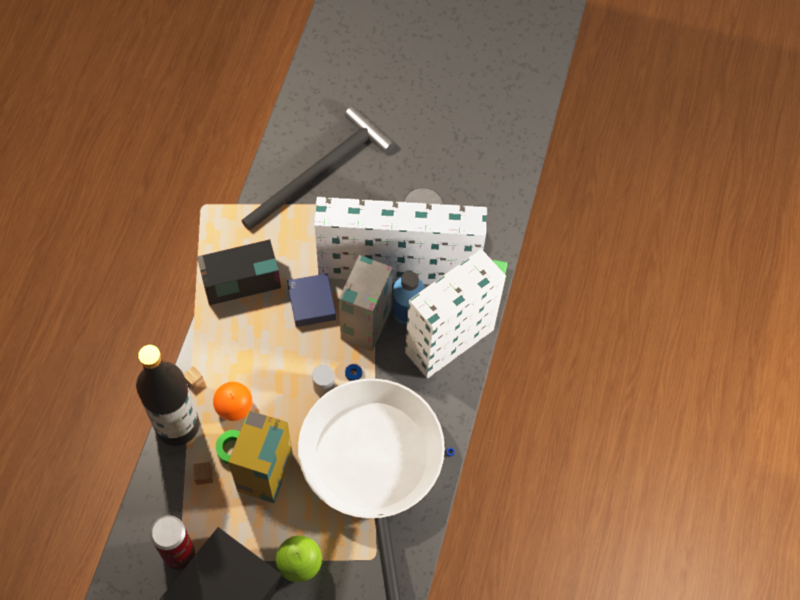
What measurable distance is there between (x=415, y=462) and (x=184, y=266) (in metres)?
1.06

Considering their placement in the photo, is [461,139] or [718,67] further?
[718,67]

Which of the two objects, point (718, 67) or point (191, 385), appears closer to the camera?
point (191, 385)

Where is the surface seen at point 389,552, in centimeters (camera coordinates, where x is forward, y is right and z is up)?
(198.0, -1.7, -39.7)

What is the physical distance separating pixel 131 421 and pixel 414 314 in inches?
39.72

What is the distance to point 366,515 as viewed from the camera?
2018 mm

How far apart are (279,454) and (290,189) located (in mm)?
545

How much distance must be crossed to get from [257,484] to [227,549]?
0.363 feet

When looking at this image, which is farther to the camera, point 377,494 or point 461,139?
point 461,139

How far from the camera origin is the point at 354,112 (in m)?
2.37

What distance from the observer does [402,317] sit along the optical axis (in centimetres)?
218.6

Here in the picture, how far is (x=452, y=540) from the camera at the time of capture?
2.68 metres

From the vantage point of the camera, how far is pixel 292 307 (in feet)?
7.19

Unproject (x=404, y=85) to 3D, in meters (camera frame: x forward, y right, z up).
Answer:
(2.429, 0.009, 0.414)

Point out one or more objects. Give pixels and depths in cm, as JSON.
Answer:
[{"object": "cylinder", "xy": [323, 379], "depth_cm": 210.6}, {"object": "can", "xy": [172, 542], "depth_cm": 189.9}]

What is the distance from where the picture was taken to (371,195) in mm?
2322

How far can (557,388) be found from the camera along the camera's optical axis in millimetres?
2834

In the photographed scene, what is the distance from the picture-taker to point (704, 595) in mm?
2641
